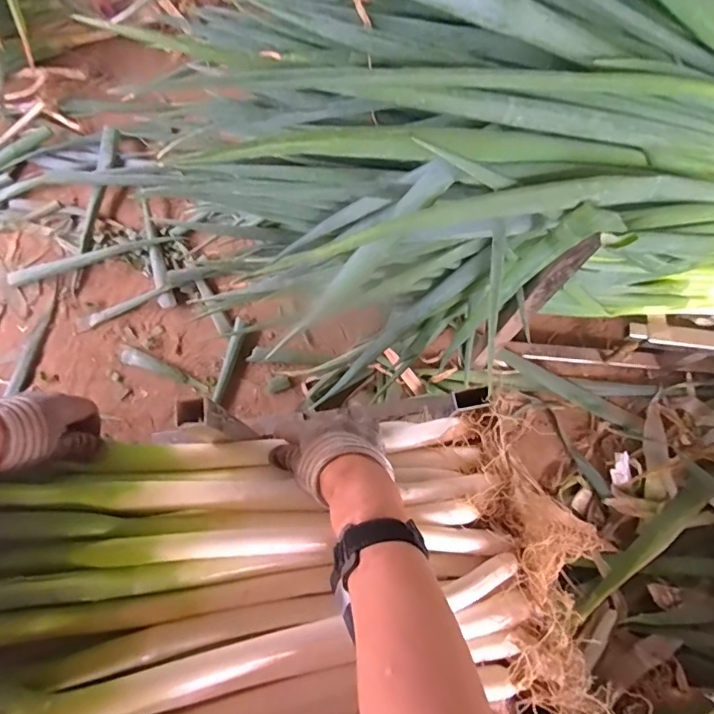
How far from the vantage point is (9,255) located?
89.8cm

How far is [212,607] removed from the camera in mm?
381

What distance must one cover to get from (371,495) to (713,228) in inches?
14.16

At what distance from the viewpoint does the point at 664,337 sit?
0.608 meters

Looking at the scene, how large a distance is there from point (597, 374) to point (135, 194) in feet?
2.938

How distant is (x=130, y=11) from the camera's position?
0.970 m

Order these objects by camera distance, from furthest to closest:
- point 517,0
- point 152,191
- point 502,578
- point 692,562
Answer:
point 152,191 > point 692,562 > point 502,578 > point 517,0

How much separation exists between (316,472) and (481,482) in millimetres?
154

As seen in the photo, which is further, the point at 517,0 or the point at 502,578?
the point at 502,578

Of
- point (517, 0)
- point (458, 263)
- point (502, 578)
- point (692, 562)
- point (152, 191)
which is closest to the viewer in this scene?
point (517, 0)

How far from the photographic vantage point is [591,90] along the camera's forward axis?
1.133 feet

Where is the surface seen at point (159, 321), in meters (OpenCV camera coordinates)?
(-0.357, -0.065, 0.864)

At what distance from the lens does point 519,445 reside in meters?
0.777

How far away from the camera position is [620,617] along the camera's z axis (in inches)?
24.76

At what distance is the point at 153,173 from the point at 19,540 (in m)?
0.765

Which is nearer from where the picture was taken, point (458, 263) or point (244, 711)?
point (244, 711)

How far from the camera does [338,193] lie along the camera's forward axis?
0.452 metres

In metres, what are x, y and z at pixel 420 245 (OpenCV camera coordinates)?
(0.059, -0.104, 0.445)

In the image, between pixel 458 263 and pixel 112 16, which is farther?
pixel 112 16

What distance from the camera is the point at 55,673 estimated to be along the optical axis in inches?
12.90

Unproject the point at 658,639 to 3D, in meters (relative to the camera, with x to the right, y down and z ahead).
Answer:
(0.380, 0.356, 0.604)

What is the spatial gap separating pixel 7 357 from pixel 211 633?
716mm

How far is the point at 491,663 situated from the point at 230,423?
1.387 ft
